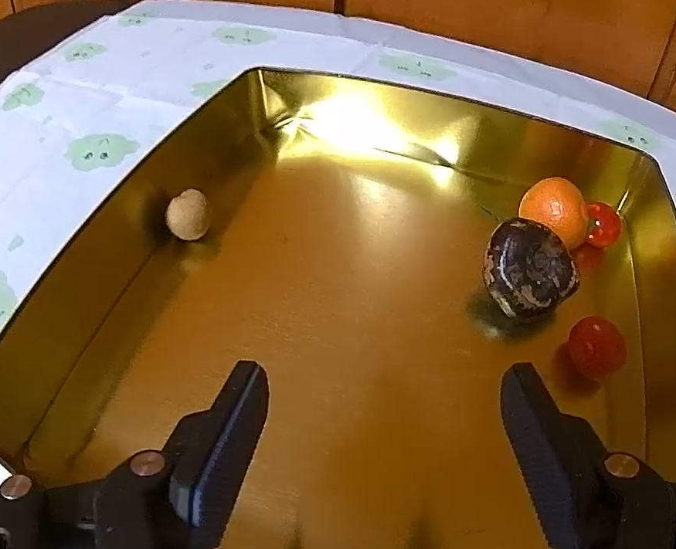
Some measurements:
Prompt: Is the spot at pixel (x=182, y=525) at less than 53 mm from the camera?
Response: no

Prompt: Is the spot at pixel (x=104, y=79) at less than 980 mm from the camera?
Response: yes

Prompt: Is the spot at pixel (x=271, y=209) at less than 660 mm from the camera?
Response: yes

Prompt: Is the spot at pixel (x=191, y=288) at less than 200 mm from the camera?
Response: no

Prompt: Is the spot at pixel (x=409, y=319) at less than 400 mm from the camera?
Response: yes

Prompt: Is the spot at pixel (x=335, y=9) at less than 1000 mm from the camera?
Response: yes

